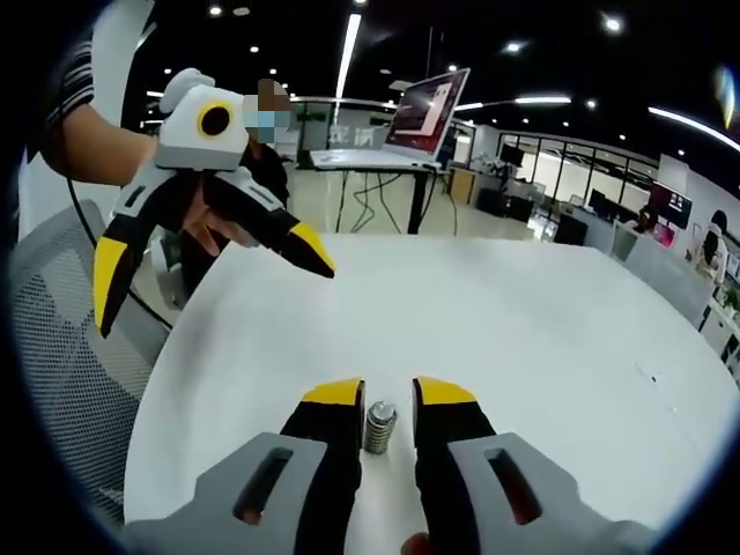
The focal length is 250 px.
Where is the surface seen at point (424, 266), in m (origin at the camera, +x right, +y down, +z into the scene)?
(0.071, -0.012, 0.389)

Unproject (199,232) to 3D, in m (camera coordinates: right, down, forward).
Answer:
(-0.165, -0.037, 0.177)

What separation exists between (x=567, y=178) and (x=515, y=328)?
19.583ft

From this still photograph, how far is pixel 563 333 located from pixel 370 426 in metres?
0.291

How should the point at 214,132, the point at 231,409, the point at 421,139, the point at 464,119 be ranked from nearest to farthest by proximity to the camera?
the point at 214,132, the point at 231,409, the point at 421,139, the point at 464,119

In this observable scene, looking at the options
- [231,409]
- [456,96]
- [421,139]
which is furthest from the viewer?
[421,139]

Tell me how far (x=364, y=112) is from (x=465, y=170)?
9.086ft

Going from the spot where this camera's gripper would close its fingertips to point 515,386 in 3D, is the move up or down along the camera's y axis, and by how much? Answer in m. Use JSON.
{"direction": "down", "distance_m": 0.043}

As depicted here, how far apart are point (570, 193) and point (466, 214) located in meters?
2.701

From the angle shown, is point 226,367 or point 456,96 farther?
point 456,96

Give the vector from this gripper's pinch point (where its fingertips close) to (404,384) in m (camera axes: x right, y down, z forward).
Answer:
(0.015, 0.030, 0.063)

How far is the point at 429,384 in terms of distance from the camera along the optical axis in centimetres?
9.8

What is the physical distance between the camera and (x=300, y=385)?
175 millimetres

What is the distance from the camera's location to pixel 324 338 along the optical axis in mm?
227

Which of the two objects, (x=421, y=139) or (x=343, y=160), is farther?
(x=421, y=139)

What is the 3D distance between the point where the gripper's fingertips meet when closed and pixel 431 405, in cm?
4.7

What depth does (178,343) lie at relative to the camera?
17.8 cm

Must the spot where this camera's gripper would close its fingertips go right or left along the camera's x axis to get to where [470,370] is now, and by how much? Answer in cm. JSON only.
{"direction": "right", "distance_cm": 7.9}

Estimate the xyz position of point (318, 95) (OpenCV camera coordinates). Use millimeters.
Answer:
(-1565, -4484, 4823)

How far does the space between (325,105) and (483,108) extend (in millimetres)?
3907

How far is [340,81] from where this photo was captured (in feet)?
13.717

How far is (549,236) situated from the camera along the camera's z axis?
13.023 ft

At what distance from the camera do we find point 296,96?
15.379 feet

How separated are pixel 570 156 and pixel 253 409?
6396mm

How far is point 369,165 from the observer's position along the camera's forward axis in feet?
1.438

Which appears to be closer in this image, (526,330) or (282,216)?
(282,216)

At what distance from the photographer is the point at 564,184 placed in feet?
13.484
